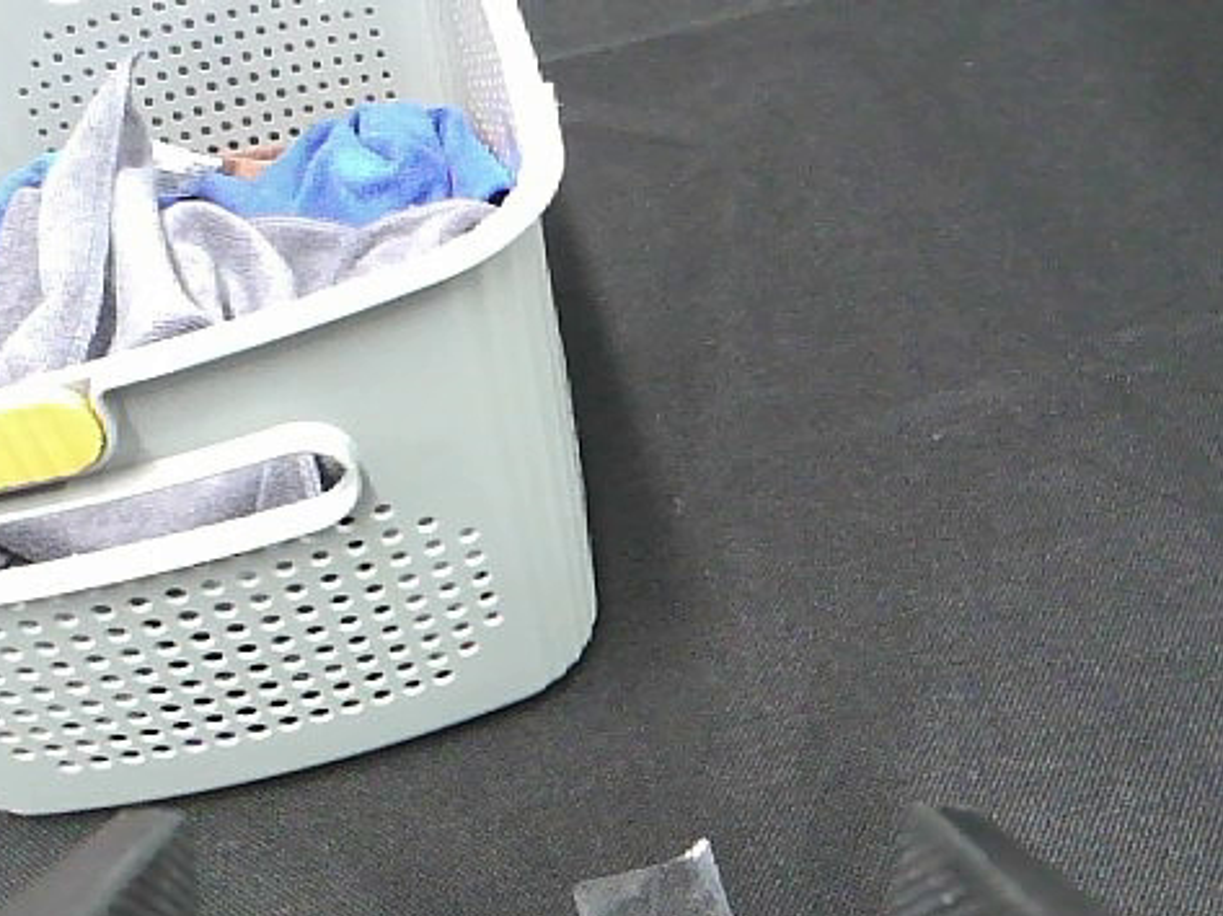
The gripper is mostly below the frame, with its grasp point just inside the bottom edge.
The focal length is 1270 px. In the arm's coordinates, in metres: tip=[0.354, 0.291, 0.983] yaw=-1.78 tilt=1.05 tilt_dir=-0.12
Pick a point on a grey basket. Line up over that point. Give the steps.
Grey basket: at (239, 650)
Where the gripper would land: below the picture
Error right in the picture ≈ -0.112 m
Error up in the picture ≈ 0.164 m
Picture right, in the arm's axes = (cos(yaw), sin(yaw)) = (cos(-1.78), sin(-1.78)) = (-0.208, -0.978)
Picture up, in the arm's axes = (-sin(yaw), cos(yaw)) = (0.978, -0.208)
Move = error right × picture right + error up × picture up = -0.112 × (-0.208, -0.978) + 0.164 × (0.978, -0.208) = (0.184, 0.075) m
New position = tip + move = (0.354, 0.291) + (0.184, 0.075) = (0.538, 0.366) m
Length of the move = √(0.184² + 0.075²) = 0.199 m
Lined up before the move (within 0.02 m)? 0.199 ≥ 0.02, so no
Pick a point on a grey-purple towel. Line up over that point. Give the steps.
Grey-purple towel: at (213, 272)
Where the gripper would land: below the picture
Error right in the picture ≈ -0.134 m
Error up in the picture ≈ 0.307 m
Picture right, in the arm's axes = (cos(yaw), sin(yaw)) = (cos(-1.78), sin(-1.78)) = (-0.208, -0.978)
Picture up, in the arm's axes = (-sin(yaw), cos(yaw)) = (0.978, -0.208)
Move = error right × picture right + error up × picture up = -0.134 × (-0.208, -0.978) + 0.307 × (0.978, -0.208) = (0.328, 0.067) m
New position = tip + move = (0.354, 0.291) + (0.328, 0.067) = (0.682, 0.358) m
Length of the move = √(0.328² + 0.067²) = 0.335 m
Lined up before the move (within 0.02 m)? 0.335 ≥ 0.02, so no
